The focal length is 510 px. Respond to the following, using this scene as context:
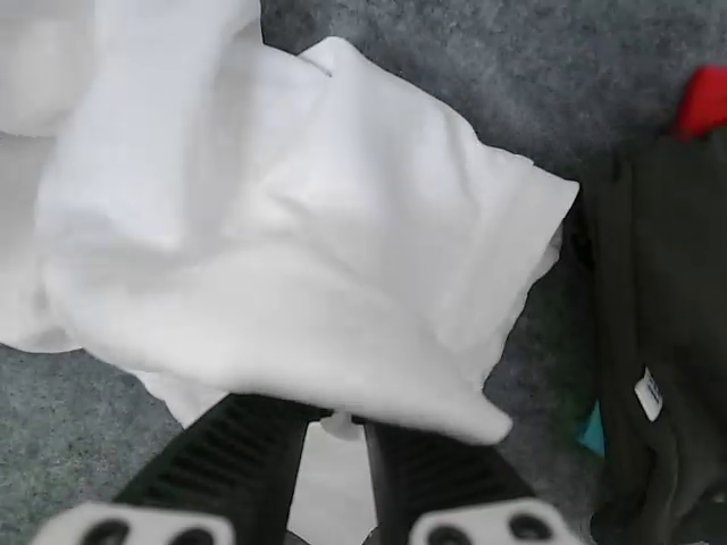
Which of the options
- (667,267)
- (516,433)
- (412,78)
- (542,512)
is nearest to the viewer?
(542,512)

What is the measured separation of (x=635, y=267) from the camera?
0.605 feet

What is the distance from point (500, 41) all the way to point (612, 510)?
20.3 cm

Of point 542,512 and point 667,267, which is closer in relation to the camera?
point 542,512

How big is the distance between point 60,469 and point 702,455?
254mm

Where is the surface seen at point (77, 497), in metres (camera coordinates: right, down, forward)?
(-0.125, 0.095, 0.216)

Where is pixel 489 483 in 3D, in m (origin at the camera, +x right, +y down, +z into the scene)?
(0.019, 0.035, 0.086)

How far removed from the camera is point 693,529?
212 millimetres

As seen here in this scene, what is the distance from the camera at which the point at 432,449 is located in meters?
0.096

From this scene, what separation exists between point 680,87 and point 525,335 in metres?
0.125

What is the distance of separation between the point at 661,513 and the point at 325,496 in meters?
0.134

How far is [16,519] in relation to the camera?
8.45 inches

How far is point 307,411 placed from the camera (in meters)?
0.110

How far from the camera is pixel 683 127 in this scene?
20.5cm

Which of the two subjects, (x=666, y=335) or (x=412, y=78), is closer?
(x=666, y=335)

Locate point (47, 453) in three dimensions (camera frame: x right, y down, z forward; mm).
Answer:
(-135, 75, 212)

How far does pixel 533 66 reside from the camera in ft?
0.693

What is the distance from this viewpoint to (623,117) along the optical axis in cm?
21.9

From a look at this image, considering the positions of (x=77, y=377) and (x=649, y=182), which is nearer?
(x=649, y=182)

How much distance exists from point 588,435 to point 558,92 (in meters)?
0.145

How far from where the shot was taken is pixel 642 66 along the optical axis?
216 mm

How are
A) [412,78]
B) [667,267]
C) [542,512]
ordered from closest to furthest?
[542,512] < [667,267] < [412,78]

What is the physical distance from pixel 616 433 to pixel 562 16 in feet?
0.554
